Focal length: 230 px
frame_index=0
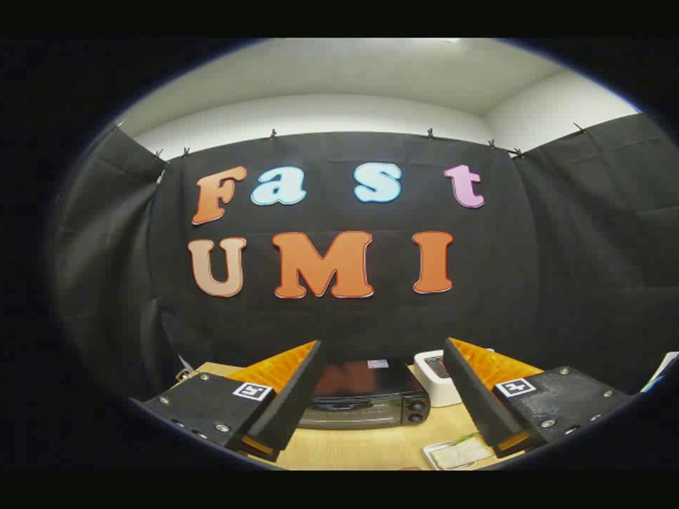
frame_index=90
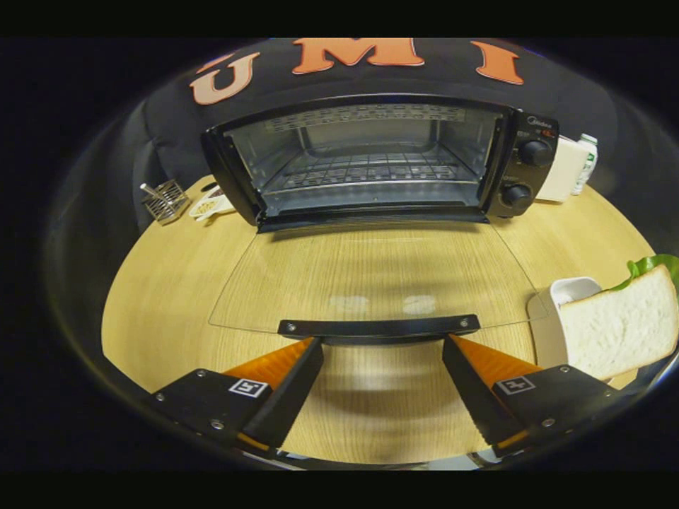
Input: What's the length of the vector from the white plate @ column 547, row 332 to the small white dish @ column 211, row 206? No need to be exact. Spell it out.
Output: five hundred sixty-nine millimetres
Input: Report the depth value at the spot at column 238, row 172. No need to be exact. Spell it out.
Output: two hundred thirty-five millimetres
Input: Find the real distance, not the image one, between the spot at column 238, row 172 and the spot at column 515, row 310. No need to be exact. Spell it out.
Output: three hundred fifty-two millimetres
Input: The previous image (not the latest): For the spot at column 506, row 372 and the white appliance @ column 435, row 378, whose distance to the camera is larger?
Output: the white appliance @ column 435, row 378
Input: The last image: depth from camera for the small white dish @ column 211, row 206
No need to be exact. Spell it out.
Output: four hundred twenty-three millimetres
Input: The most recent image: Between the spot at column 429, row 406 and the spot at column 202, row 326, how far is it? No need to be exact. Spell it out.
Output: two hundred seventy-four millimetres
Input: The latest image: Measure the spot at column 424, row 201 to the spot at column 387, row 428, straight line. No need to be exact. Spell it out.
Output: two hundred eighty-nine millimetres
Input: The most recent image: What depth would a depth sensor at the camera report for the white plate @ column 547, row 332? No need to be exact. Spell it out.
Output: one hundred twenty-seven millimetres
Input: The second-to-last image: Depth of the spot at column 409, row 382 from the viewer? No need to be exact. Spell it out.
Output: four hundred four millimetres
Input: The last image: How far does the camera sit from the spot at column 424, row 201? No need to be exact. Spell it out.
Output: two hundred sixty-eight millimetres
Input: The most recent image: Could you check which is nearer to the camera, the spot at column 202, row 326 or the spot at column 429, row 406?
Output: the spot at column 429, row 406
